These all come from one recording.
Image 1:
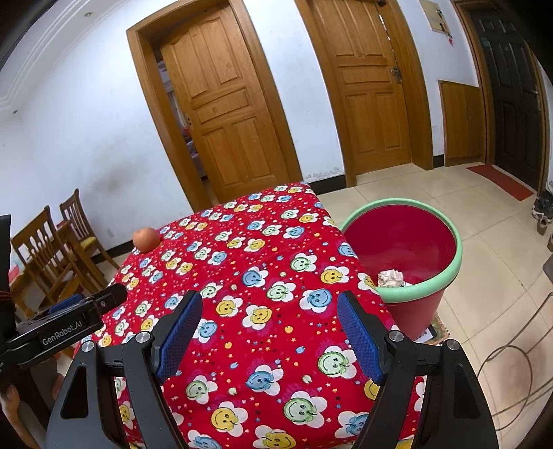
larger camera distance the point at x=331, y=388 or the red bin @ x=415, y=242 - the red bin @ x=415, y=242
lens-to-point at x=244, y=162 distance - 185 centimetres
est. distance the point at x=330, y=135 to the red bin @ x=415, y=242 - 133 centimetres
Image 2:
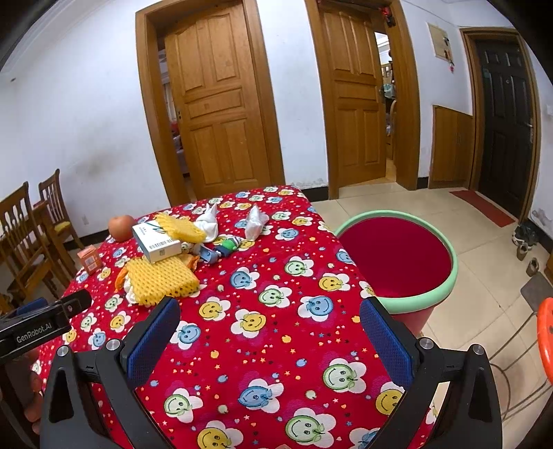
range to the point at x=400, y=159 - 183 centimetres
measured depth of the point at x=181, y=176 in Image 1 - 160 centimetres
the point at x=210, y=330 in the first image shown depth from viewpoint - 25 centimetres
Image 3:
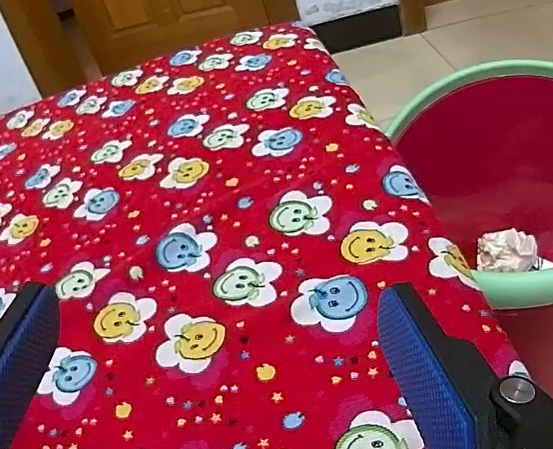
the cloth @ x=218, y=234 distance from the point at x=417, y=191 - 13 centimetres
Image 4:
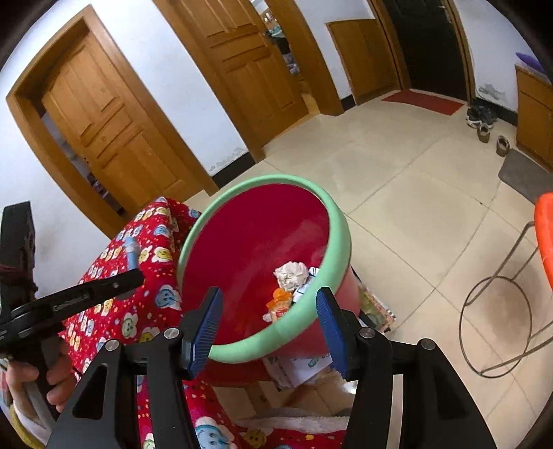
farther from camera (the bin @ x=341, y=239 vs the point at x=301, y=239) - the point at x=301, y=239
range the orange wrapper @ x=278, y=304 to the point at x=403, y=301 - 45 centimetres
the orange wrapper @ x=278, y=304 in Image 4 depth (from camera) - 39 centimetres
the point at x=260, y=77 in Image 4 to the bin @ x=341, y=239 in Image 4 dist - 195 centimetres
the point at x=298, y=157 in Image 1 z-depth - 157 centimetres
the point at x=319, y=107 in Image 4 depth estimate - 184 centimetres
